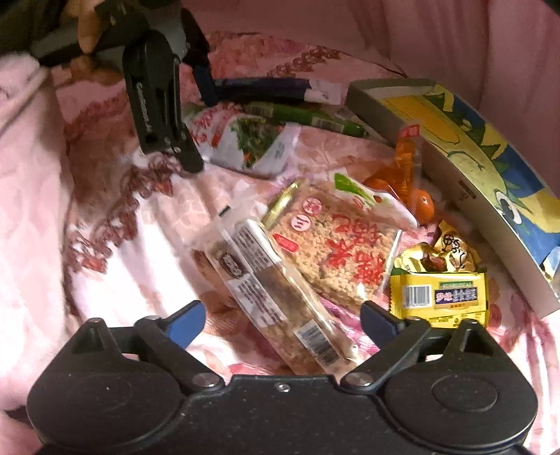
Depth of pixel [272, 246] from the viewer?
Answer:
It's 160 mm away.
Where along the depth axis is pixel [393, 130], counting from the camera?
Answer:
About 252 mm from the camera.
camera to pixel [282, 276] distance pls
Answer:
Looks like 152 mm.
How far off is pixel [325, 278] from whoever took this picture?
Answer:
Its depth is about 180 mm.
